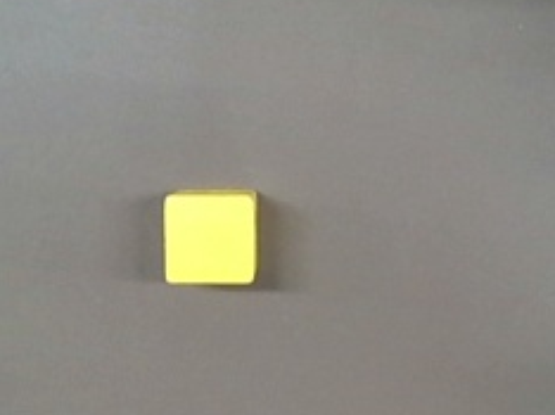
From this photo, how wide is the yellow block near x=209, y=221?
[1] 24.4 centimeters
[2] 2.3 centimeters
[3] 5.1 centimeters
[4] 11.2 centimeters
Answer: 3
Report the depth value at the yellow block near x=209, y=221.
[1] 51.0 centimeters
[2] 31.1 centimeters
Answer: 1
